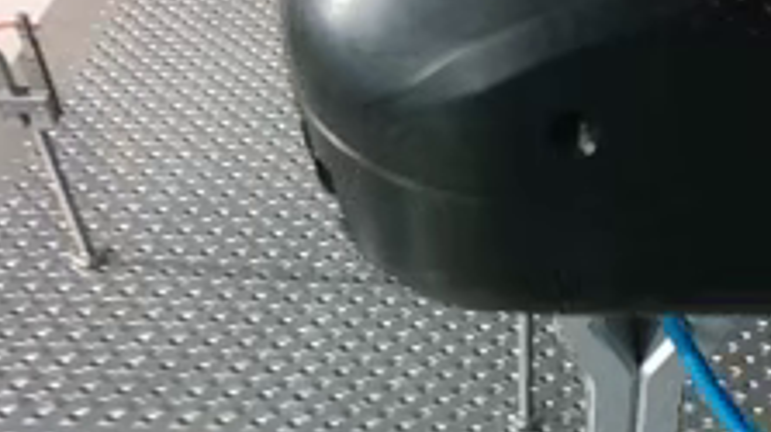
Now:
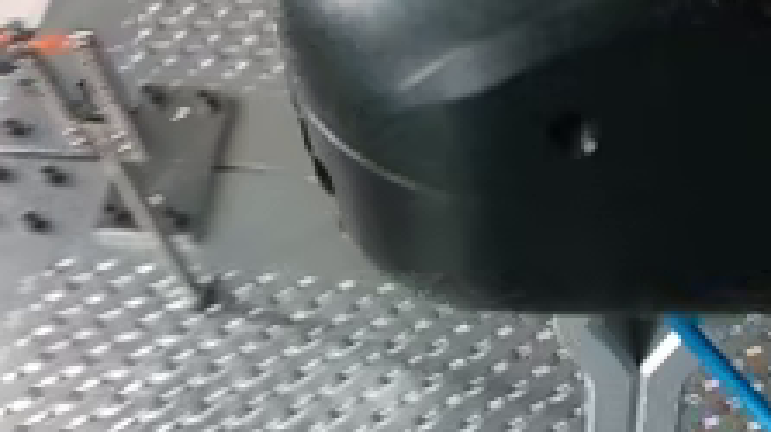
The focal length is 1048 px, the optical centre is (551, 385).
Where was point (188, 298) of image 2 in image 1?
out of view
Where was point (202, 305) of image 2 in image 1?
out of view
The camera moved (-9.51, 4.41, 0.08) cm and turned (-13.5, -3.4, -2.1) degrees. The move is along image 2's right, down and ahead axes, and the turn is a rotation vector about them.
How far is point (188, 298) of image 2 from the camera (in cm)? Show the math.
In image 1: out of view, so can't triangulate
Depth by eye ≈ 51.3 cm
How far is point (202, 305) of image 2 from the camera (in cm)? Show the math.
In image 1: out of view, so can't triangulate
Depth by eye ≈ 51.4 cm
